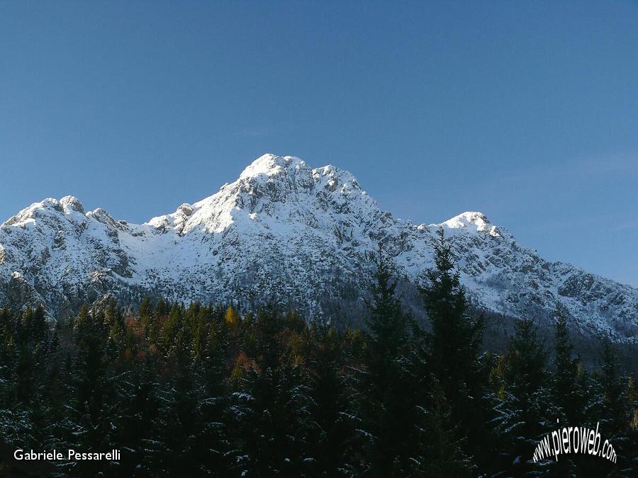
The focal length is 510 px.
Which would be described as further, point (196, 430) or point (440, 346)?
point (196, 430)

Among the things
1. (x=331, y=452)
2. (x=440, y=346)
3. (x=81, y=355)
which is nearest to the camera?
(x=440, y=346)

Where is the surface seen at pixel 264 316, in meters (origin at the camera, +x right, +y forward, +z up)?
(-3.71, 34.81, -5.33)

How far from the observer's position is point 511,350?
3512 cm

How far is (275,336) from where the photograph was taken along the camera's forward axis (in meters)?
35.4

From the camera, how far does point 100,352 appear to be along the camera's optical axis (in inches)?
1428

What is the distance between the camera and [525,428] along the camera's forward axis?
29562 mm

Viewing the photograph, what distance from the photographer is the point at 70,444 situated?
1300 inches

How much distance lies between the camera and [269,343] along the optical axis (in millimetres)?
34094

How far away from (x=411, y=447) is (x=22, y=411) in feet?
137

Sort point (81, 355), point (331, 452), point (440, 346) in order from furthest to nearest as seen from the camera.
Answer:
point (81, 355) → point (331, 452) → point (440, 346)

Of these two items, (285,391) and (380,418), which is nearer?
(380,418)

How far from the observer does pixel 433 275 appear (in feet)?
92.3

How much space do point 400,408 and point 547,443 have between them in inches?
337

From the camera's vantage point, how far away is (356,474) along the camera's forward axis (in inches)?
1051

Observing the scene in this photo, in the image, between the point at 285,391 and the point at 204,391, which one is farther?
the point at 204,391

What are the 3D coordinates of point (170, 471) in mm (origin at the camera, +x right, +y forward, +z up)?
(-9490, 32531, -14903)

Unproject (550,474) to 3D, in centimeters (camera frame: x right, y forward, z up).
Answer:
(1247, 2744, -1268)

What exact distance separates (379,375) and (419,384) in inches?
119

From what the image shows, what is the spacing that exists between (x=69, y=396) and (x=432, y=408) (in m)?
29.7

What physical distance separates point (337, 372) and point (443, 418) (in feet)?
36.8

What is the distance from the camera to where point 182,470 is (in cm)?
3253

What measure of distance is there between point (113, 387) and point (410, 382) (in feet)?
71.4
